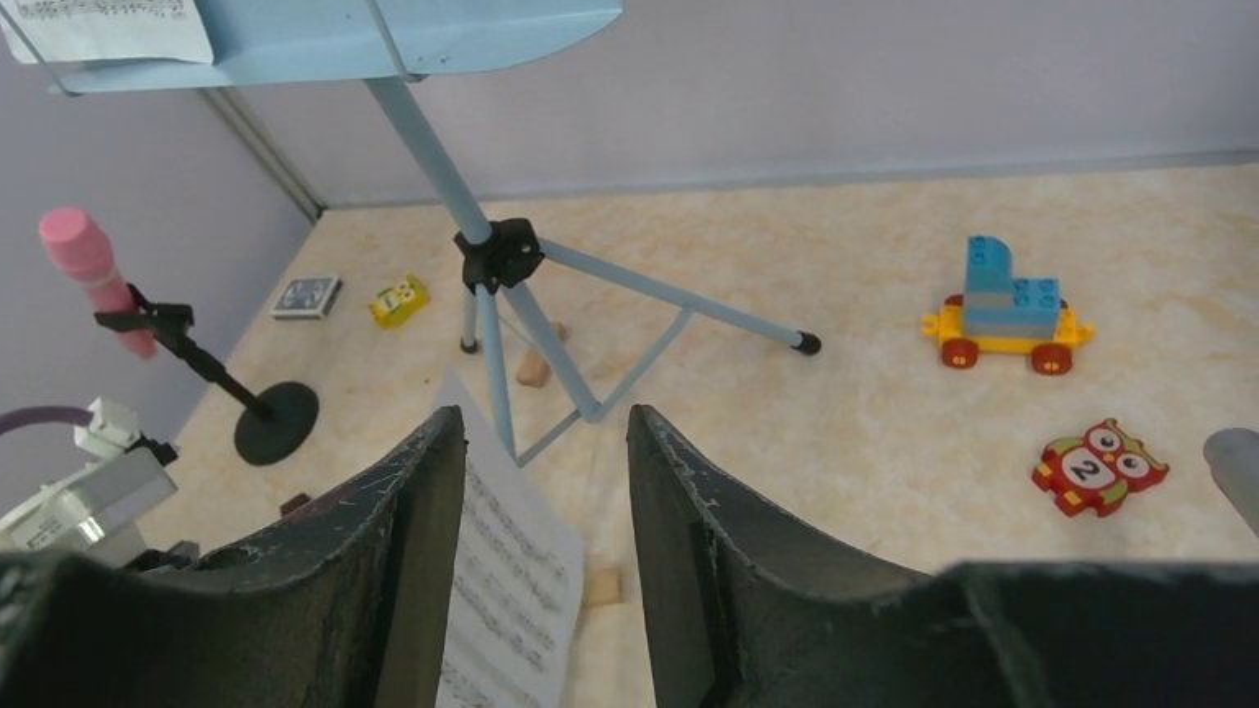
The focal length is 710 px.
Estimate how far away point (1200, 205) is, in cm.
60.4
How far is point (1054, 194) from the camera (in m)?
0.663
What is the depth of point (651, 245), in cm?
81.0
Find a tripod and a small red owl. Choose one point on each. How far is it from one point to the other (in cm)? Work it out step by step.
Tripod: at (504, 248), depth ~ 48.0 cm
Small red owl: at (1097, 466), depth ~ 49.2 cm
Offset in the image plane ~ 44.2 cm
Depth offset = 49.2 - 48.0 = 1.2 cm
Straight-line distance = sqrt(offset in the image plane**2 + depth offset**2) = sqrt(44.2**2 + 1.2**2) = 44.2 cm
